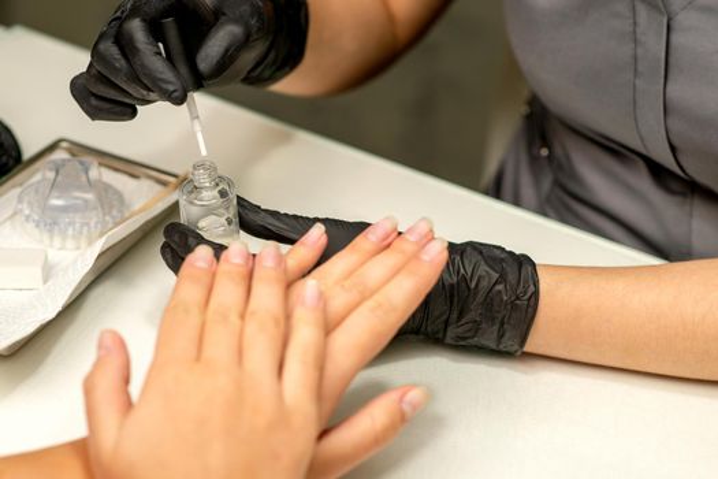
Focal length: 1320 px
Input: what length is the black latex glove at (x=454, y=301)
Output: about 215 mm
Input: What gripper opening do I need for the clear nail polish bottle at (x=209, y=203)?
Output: about 34 mm
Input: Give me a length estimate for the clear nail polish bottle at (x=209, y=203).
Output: about 49 mm
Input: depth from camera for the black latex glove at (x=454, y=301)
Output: about 757 mm
